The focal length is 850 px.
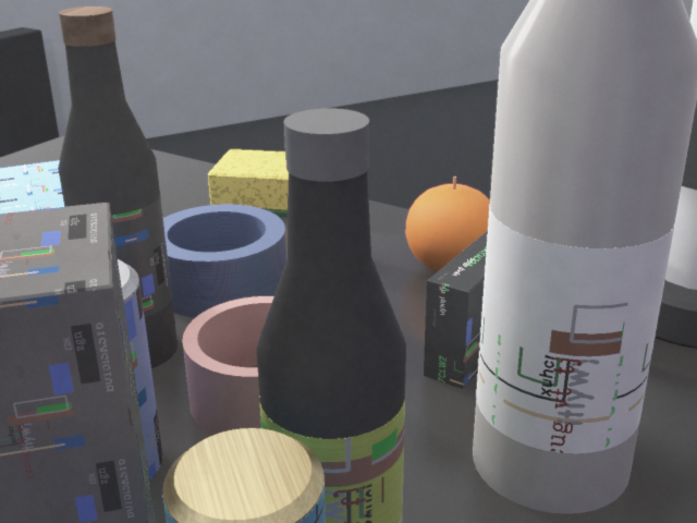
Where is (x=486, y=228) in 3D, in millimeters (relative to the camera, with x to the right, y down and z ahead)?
(107, -26, 660)

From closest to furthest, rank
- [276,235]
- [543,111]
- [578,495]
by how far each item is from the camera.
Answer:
[543,111] < [578,495] < [276,235]

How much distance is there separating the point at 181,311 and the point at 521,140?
13.40 inches

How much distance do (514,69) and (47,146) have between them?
0.753 metres

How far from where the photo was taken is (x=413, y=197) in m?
2.889

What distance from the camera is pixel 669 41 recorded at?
0.349 metres

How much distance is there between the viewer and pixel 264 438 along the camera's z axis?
29.5 cm

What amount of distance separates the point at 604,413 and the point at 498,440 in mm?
59

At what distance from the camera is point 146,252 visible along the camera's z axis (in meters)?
0.541

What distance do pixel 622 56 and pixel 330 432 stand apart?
0.190 meters

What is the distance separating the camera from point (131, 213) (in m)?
0.523

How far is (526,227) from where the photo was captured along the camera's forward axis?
390 mm

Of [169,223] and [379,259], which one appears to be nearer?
[169,223]

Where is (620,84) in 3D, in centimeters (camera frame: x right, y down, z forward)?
(11.1, -7.2, 34.6)

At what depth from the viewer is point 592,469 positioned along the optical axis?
0.437 meters

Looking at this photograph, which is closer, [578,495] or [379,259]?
[578,495]

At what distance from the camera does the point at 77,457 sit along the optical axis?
284mm
